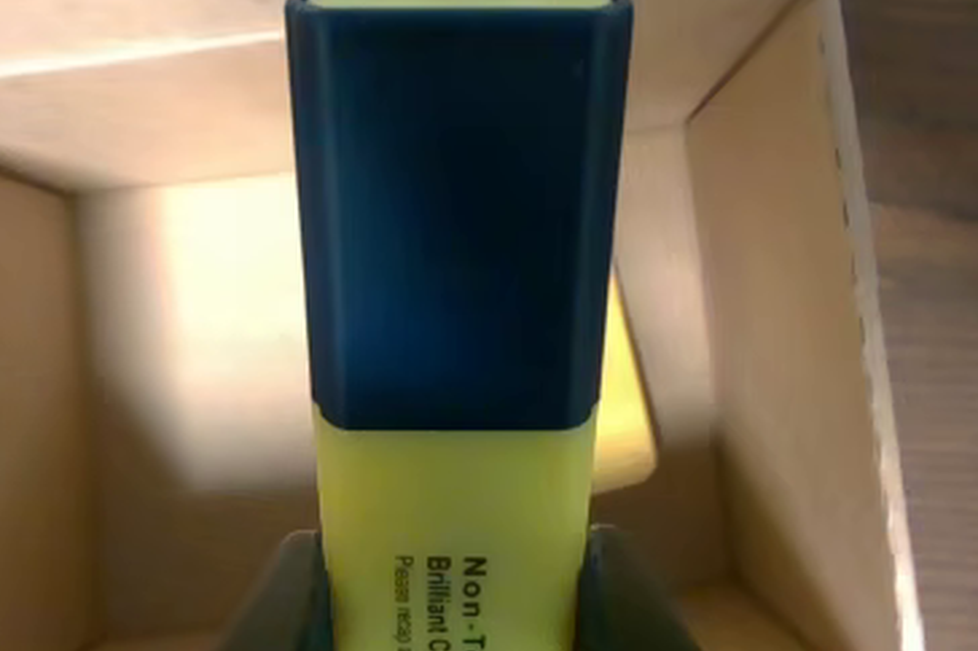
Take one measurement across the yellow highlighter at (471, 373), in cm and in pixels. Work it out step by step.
Actual span ≈ 2.4 cm
Edges: (313, 373), (600, 373)
Span in pixels = 600 - 313 = 287 px
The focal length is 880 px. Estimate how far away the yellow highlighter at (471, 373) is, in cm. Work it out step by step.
Distance from the camera = focal length × actual span / span in pixels = 880 × 2.4 / 287 = 7.4 cm
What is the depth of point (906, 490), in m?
0.242
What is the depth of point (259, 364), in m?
0.251
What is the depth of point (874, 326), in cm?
14.8
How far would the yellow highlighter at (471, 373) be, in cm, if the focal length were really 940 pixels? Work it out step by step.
Distance from the camera = focal length × actual span / span in pixels = 940 × 2.4 / 287 = 7.9 cm
